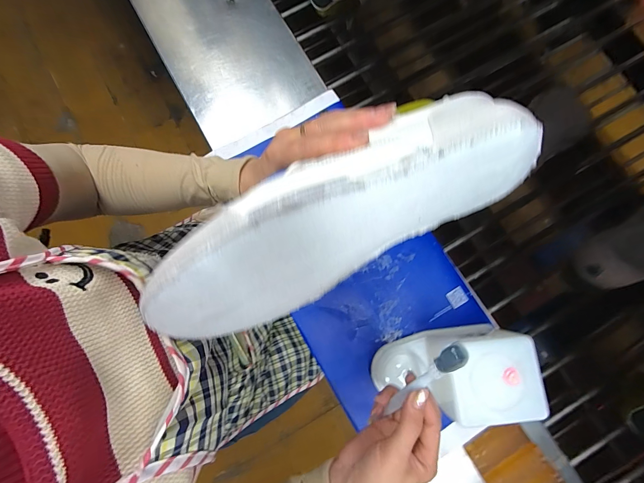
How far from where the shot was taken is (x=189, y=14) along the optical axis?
57.2cm

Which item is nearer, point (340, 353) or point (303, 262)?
point (303, 262)

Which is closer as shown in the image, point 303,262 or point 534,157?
point 303,262

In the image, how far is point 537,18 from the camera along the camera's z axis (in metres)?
0.688

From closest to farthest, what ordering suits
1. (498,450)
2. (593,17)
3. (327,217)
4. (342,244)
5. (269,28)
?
(327,217) < (342,244) < (498,450) < (269,28) < (593,17)

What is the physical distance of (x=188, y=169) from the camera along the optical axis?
1.000 ft

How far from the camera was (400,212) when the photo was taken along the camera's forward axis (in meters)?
0.195

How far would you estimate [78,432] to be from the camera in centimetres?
15.6

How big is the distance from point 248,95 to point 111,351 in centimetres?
48.5

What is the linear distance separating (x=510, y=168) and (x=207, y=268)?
211 mm

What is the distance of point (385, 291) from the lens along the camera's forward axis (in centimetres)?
46.8

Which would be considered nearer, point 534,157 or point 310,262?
point 310,262

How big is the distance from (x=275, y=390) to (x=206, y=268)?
37.1 cm

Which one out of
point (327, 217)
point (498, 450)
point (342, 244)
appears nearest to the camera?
point (327, 217)

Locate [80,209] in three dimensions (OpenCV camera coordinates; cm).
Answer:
(-27.5, -3.6, 33.5)

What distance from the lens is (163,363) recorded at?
0.235 metres

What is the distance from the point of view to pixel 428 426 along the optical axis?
272 mm

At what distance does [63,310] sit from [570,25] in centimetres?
98.3

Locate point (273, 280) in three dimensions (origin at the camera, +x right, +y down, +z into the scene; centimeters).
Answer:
(-3.1, 2.5, 18.6)

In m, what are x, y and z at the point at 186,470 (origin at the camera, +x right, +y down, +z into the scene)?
(-0.095, 0.159, 0.205)

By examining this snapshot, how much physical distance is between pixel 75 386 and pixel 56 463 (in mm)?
35

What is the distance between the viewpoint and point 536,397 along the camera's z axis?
347mm

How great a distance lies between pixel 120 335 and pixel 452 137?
264 millimetres
